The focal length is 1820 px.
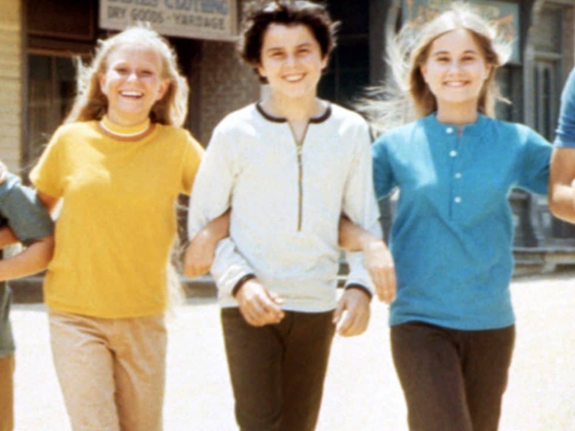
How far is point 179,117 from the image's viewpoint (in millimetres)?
5892

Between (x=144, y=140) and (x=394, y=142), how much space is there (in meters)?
0.80

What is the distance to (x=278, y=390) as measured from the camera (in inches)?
213

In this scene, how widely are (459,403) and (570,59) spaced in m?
23.3

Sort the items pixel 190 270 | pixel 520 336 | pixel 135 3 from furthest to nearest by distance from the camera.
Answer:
pixel 135 3
pixel 520 336
pixel 190 270

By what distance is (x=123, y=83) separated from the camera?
5.67 m

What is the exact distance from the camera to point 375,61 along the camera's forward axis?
2360 cm

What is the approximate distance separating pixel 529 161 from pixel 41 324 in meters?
9.26

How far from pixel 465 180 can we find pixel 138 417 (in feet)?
4.20

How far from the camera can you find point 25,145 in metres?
19.7

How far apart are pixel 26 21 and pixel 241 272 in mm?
14803

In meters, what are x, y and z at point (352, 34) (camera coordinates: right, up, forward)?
(0.85, 2.38, 23.95)

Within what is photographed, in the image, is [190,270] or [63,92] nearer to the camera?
[190,270]

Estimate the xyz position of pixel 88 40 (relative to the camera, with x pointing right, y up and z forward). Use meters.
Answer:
(-2.23, 1.97, 20.38)

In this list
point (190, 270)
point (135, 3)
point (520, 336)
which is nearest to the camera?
point (190, 270)

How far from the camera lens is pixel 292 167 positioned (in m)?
5.43

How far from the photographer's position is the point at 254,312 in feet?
17.0

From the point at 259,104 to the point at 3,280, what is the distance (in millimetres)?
967

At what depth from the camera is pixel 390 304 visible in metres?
5.33

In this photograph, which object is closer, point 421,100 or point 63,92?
point 421,100

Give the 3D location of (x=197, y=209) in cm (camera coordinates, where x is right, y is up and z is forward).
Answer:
(-27, 2, 548)

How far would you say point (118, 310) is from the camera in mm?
5618

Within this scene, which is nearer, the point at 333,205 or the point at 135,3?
the point at 333,205
